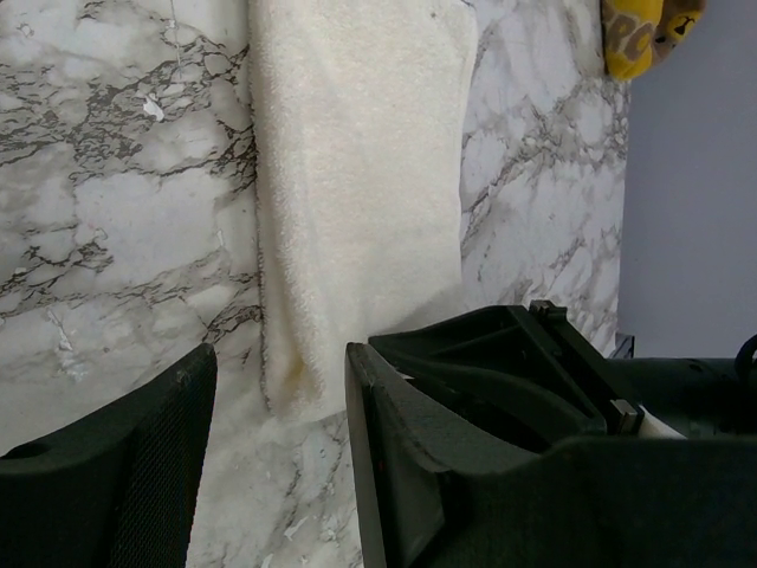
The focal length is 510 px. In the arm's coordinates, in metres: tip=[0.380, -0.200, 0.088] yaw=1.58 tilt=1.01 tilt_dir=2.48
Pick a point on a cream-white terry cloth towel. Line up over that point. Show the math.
Cream-white terry cloth towel: pixel (361, 62)
Where the gripper would land: (150, 318)
Gap right in the image: about 0.101 m
Gap up in the image: about 0.111 m
Image right, in the arm's axes = (cos(yaw), sin(yaw)) = (cos(1.58), sin(1.58)) = (-0.009, 1.000)
Image up, in the arm's axes = (-sin(yaw), cos(yaw)) = (-1.000, -0.009)
Move = gap right * image right + gap up * image up = 0.101 * (-0.009, 1.000) + 0.111 * (-1.000, -0.009) = (-0.112, 0.100) m
Target = tip + move = (0.380, -0.200) + (-0.112, 0.100) = (0.268, -0.100) m
Length of the move = sqrt((-0.112)^2 + 0.100^2) = 0.150 m
Lined up before the move (within 0.02 m)? 0.150 >= 0.02, so no
